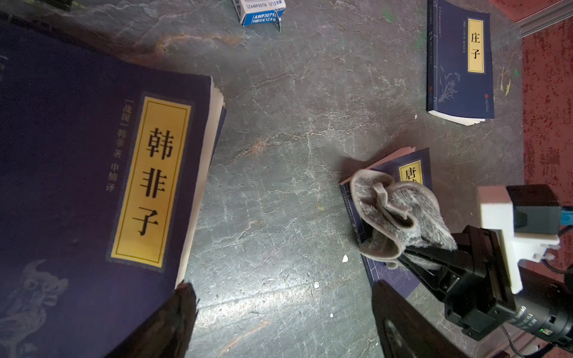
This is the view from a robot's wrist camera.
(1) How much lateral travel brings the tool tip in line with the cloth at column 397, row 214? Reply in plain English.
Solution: I need to move sideways to line up with the cloth at column 397, row 214, and the move is 121 mm to the right.
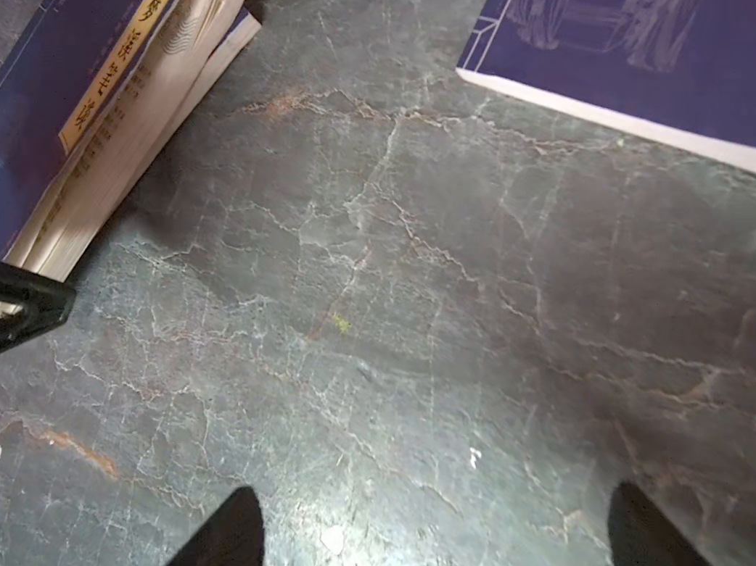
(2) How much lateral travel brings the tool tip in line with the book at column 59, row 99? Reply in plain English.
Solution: I need to move sideways to line up with the book at column 59, row 99, and the move is 191 mm to the left.
